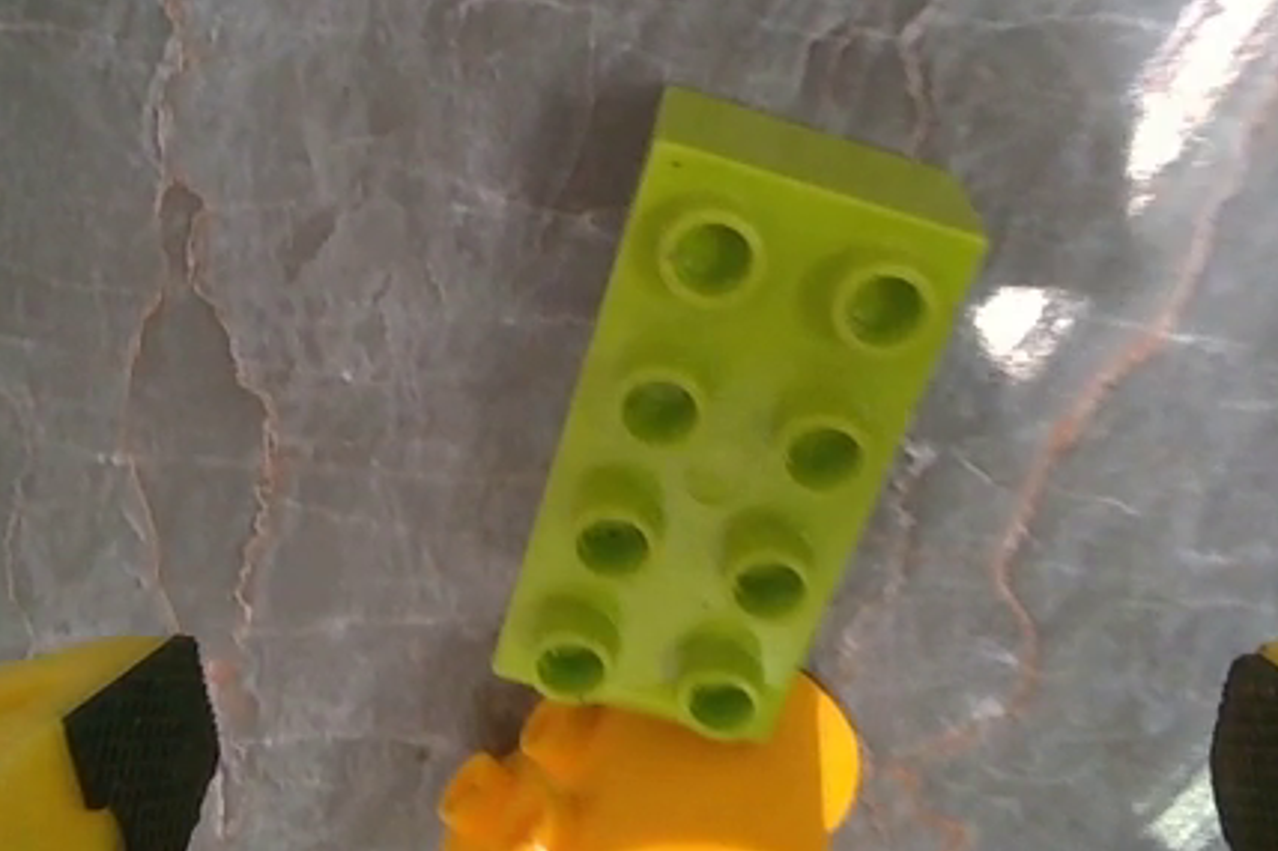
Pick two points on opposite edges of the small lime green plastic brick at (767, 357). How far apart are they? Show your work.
Physical span ~ 6.4 cm
Edges: (659, 714), (835, 137)
Span in pixels = sqrt((835 - 659)**2 + (714 - 137)**2) = 603 px
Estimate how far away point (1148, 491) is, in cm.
13.8
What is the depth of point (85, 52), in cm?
12.0
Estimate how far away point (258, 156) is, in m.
0.124
